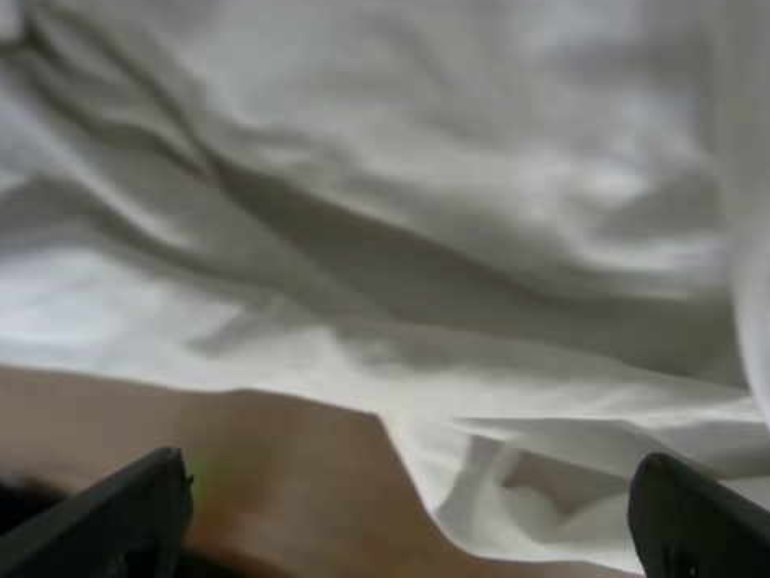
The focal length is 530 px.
What movement along the gripper's own three axes takes its tips to the white cloth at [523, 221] (centimeters)? A rough figure will do.
3 cm to the right; 3 cm up; 5 cm forward
